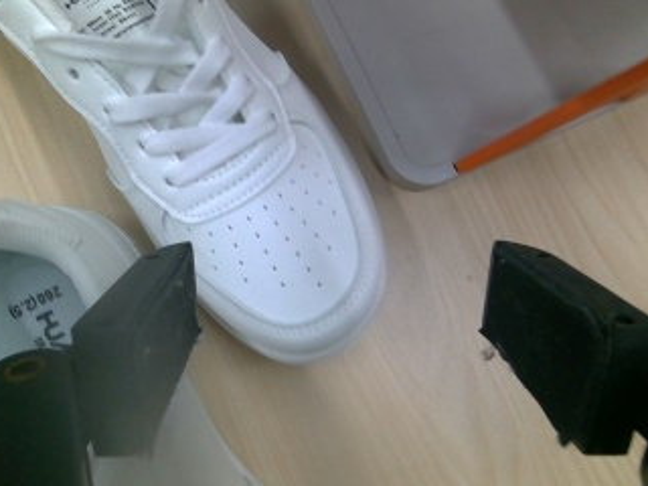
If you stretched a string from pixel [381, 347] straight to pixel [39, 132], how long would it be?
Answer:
The vector from pixel [381, 347] to pixel [39, 132] has a length of 21.4 centimeters.
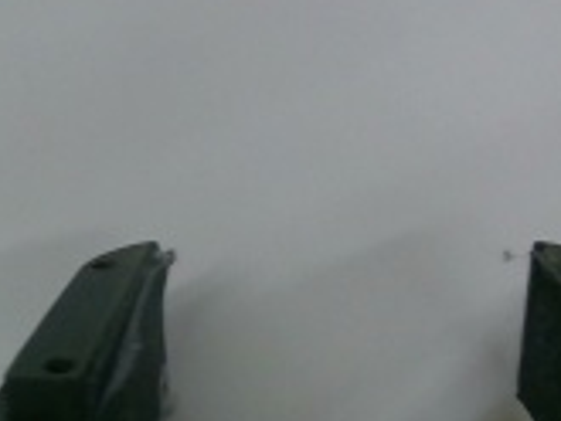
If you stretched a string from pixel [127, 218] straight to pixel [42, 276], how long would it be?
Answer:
The vector from pixel [127, 218] to pixel [42, 276] has a length of 2.1 centimeters.
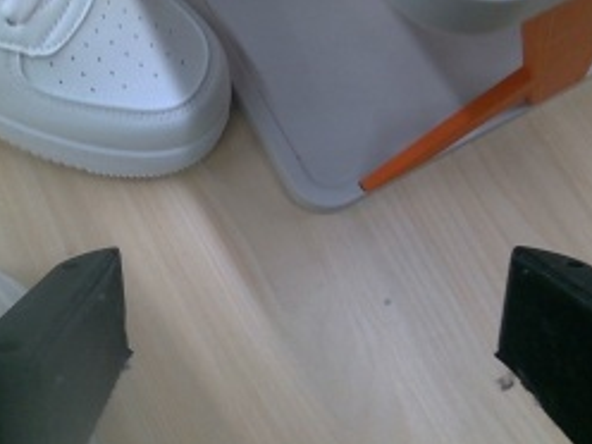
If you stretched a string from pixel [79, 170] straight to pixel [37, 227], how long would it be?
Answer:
The vector from pixel [79, 170] to pixel [37, 227] has a length of 3.6 centimeters.
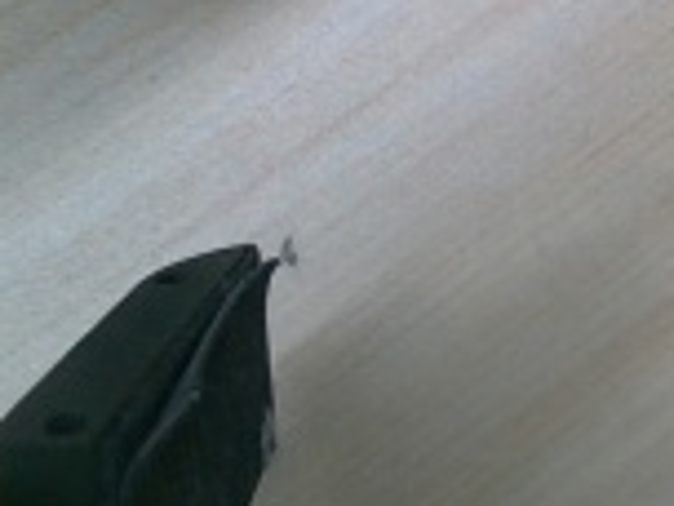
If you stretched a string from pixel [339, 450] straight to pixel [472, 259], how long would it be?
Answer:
The vector from pixel [339, 450] to pixel [472, 259] has a length of 3.1 centimeters.
